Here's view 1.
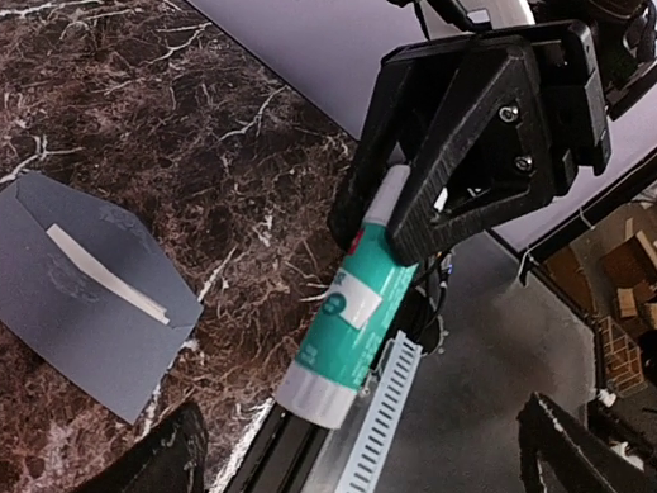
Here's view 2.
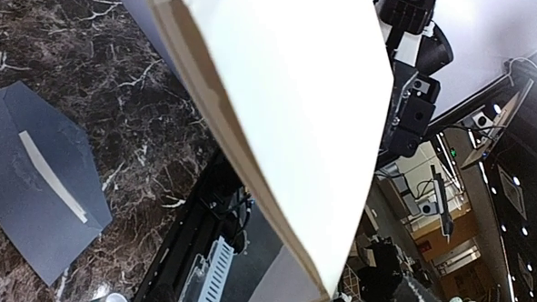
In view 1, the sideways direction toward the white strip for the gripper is left.
